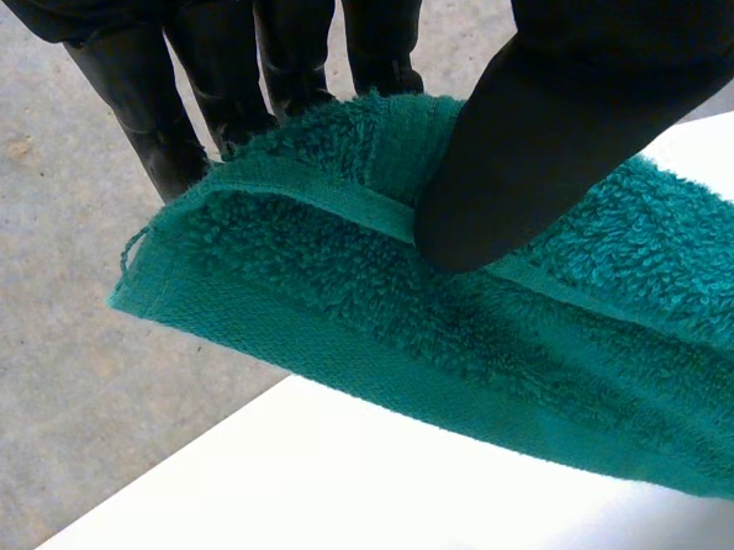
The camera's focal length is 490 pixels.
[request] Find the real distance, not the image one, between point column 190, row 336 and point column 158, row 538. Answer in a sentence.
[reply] They're about 248 millimeters apart.
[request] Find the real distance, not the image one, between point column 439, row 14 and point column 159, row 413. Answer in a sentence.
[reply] They're about 694 millimeters apart.
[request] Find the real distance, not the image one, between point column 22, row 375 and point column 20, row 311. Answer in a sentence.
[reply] They're about 76 millimeters apart.
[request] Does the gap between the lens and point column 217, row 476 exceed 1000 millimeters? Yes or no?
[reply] no
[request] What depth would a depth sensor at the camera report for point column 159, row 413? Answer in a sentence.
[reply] It's about 617 millimeters away.
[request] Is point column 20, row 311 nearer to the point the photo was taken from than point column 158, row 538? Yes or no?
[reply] no
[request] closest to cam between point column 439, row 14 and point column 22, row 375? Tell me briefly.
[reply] Closer: point column 22, row 375
